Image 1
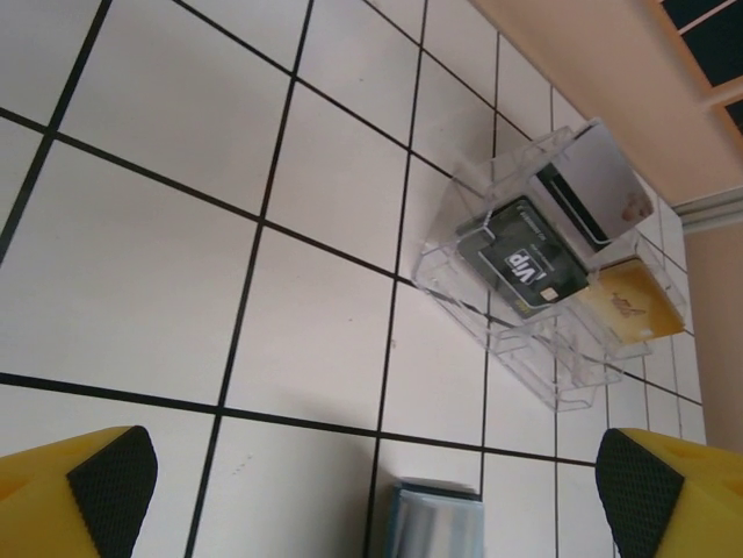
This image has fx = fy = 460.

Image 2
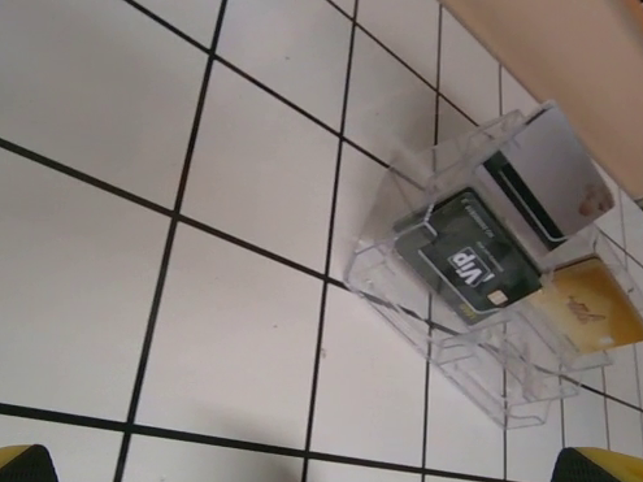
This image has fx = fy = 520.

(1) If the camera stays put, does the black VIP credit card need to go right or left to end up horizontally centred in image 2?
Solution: left
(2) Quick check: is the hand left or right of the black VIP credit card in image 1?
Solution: left
